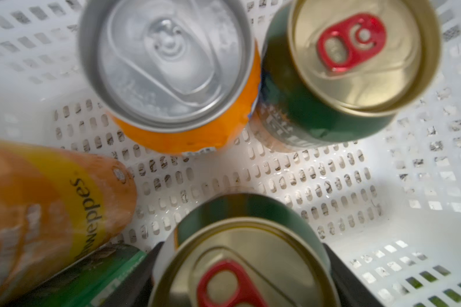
1. What's the distance from the claw tips to the white basket at pixel [412, 174]?
A. 65.7 cm
B. 31.7 cm
C. 15.3 cm
D. 7.4 cm
C
